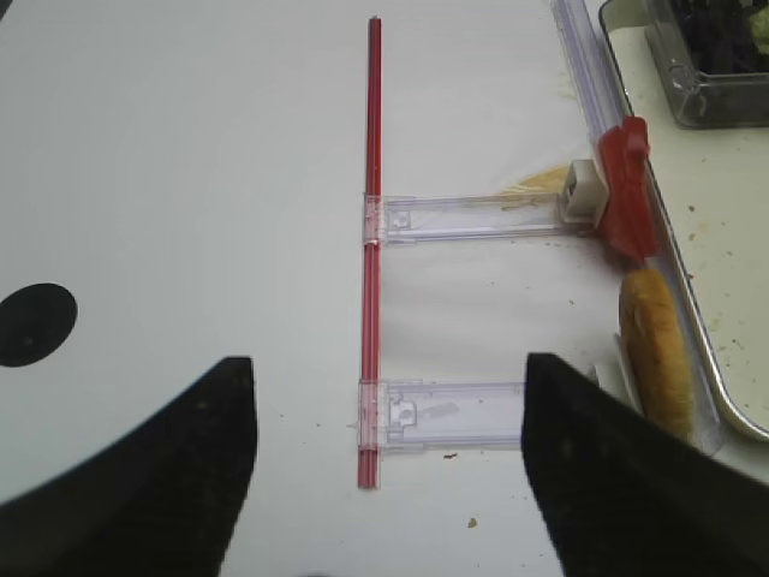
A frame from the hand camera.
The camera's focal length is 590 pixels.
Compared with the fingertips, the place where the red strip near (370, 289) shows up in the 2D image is higher.
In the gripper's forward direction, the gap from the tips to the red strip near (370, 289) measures 24.3 centimeters.
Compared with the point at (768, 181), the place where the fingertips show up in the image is lower.
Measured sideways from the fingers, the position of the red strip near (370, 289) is 0.8 centimeters left.
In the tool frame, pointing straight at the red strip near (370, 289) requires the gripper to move down.
